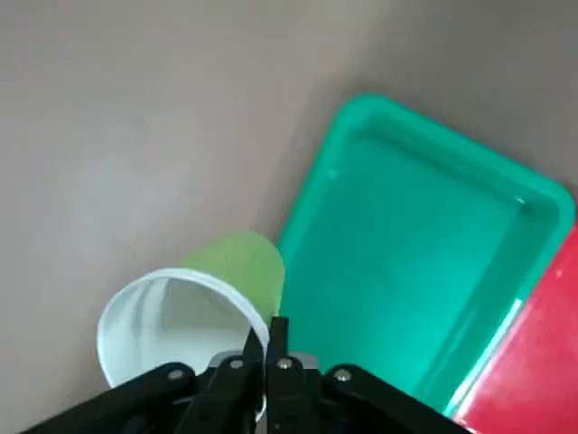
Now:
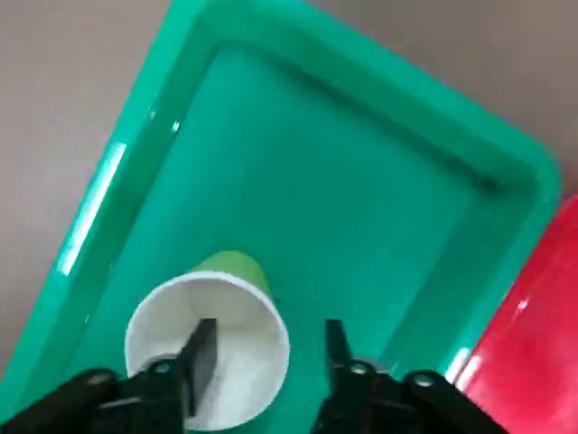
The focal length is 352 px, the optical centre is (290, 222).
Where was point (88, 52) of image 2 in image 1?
[262, 129]
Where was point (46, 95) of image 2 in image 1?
[236, 158]
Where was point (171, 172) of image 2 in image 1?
[315, 202]
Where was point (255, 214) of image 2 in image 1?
[369, 226]
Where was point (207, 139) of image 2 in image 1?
[338, 179]
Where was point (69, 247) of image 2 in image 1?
hidden
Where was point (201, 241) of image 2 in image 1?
[335, 245]
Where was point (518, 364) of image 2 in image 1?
[549, 318]
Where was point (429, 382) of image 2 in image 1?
on the gripper
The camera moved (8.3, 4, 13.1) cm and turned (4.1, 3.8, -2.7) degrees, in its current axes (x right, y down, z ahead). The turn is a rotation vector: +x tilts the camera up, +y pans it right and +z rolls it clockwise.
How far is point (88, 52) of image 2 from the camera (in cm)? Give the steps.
Match in image 1: (262, 129)
Lens distortion: small
With the camera's turn undone = (262, 129) rotated by (-4.1, -3.8, 2.7) degrees = (243, 153)
Disparity in x = 243 - 88 = 155 px
Pixels from centre = 243 - 290 = -47 px
Depth = (focal length * move right - pixels from centre * move ahead) / disparity = (352 * 8.3 - (-47) * 13.1) / 155 = (2921.6 - (-615.7)) / 155 = 3537.3 / 155 = 22.8 cm
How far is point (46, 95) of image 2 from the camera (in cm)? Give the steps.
Match in image 1: (236, 158)
Lens distortion: small
With the camera's turn undone = (236, 158) rotated by (-4.1, -3.8, 2.7) degrees = (215, 180)
Disparity in x = 215 - 46 = 169 px
Pixels from centre = 215 - 290 = -75 px
Depth = (focal length * move right - pixels from centre * move ahead) / disparity = (352 * 8.3 - (-75) * 13.1) / 169 = (2921.6 - (-982.5)) / 169 = 3904.1 / 169 = 23.1 cm
